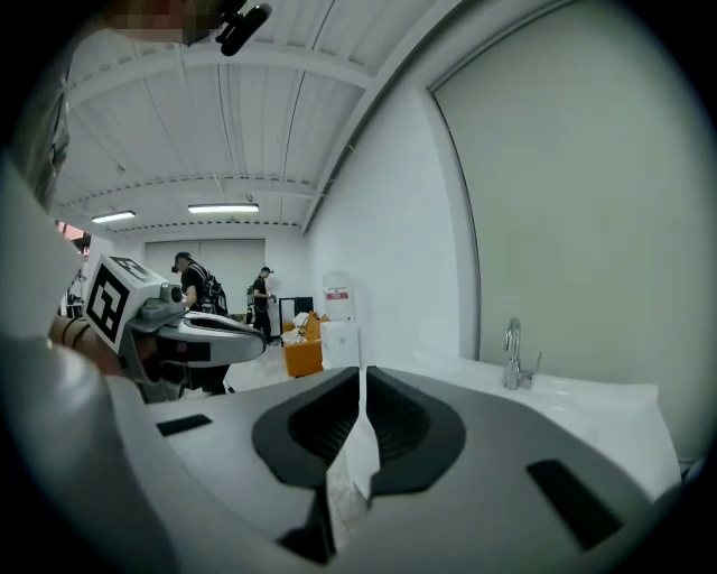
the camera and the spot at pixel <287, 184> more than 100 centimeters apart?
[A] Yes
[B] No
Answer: A
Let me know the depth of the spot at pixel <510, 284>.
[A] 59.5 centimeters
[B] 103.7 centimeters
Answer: A
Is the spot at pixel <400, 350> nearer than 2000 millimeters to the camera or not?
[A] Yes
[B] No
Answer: A
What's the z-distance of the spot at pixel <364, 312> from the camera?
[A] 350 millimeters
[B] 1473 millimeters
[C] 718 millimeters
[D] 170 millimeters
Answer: B
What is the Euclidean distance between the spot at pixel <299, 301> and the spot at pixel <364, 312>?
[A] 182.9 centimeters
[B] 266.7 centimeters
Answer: B
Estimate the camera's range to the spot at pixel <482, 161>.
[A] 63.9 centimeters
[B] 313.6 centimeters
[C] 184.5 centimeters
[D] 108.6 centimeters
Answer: A
